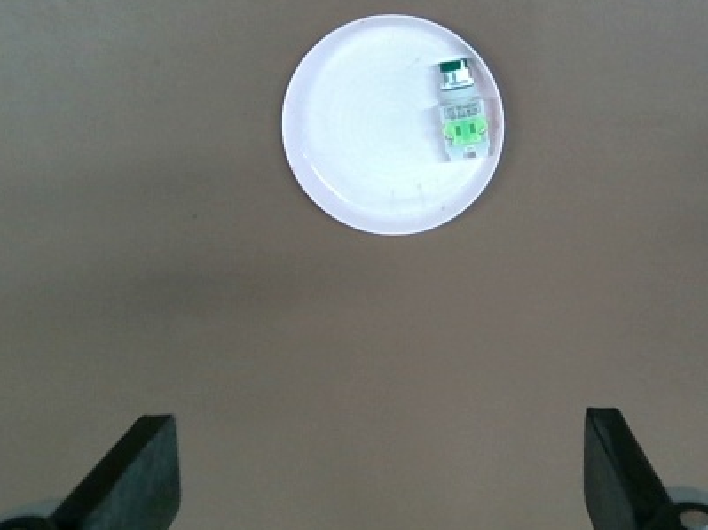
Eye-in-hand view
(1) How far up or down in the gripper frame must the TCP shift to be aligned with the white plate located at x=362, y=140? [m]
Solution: Up 0.046 m.
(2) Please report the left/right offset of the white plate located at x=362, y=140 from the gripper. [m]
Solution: Left 0.048 m.
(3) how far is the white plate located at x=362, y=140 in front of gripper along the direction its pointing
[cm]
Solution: Around 43.1 cm.
